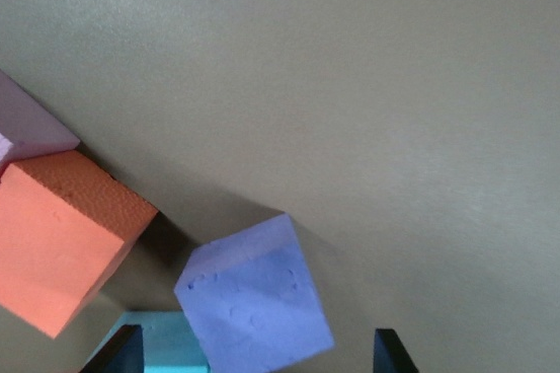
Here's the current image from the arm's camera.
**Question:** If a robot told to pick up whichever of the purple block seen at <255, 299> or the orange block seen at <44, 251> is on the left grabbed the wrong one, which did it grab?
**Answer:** the purple block

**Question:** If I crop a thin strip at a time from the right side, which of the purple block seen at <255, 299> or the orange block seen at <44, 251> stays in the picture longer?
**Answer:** the orange block

